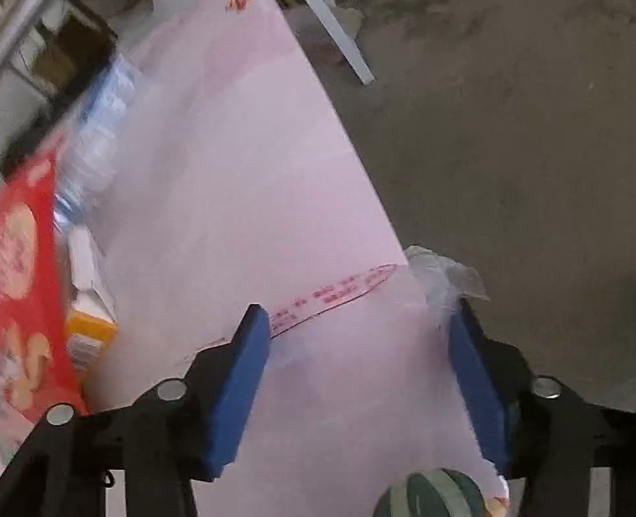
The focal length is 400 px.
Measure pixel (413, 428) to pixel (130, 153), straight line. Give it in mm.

285

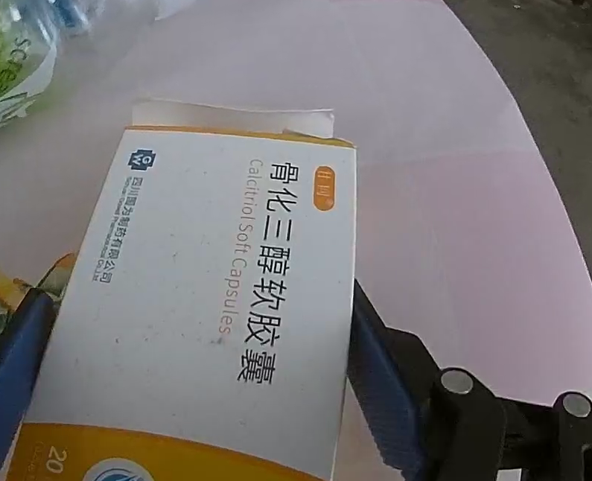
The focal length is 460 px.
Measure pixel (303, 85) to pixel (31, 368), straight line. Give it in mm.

147

